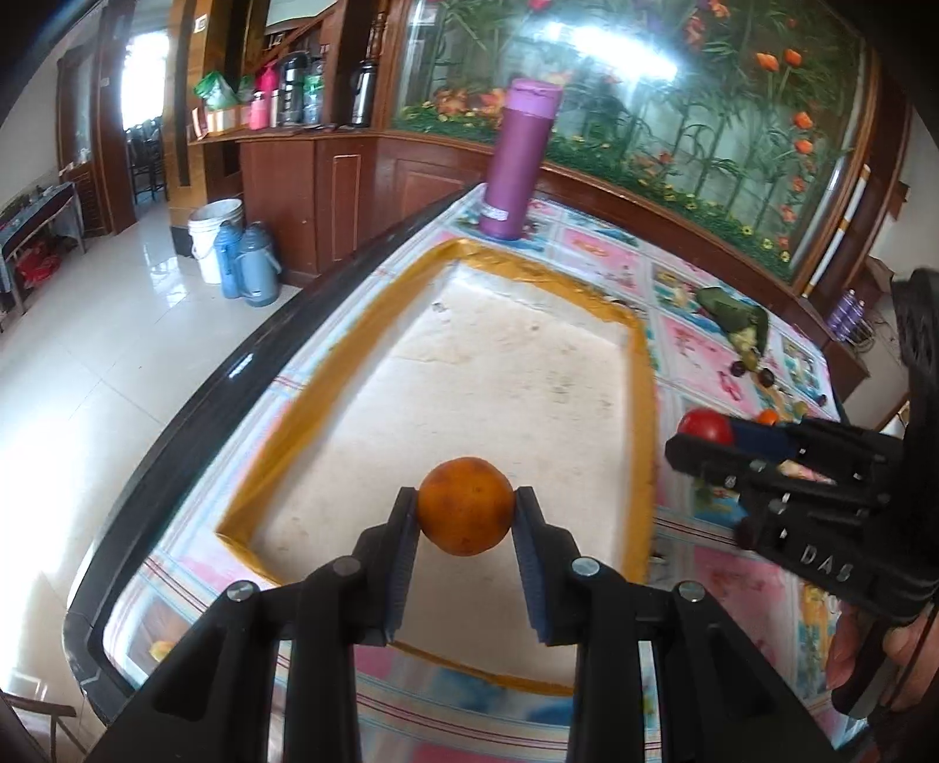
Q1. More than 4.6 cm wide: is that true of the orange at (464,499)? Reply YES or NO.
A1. NO.

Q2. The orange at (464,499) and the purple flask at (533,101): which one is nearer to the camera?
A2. orange

